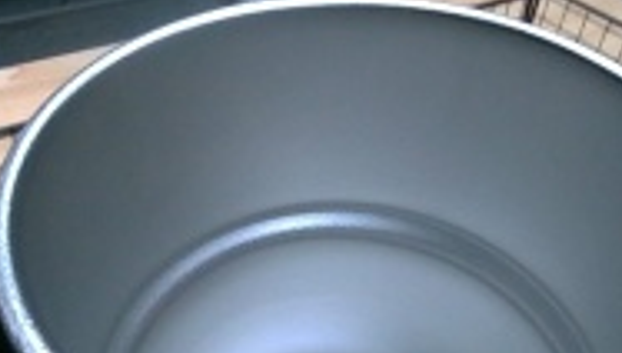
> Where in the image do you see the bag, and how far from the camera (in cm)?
I can't see the bag here.
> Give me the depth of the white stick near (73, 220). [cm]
I don't see any white stick in this image.
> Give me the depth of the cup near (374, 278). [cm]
11.1 cm.
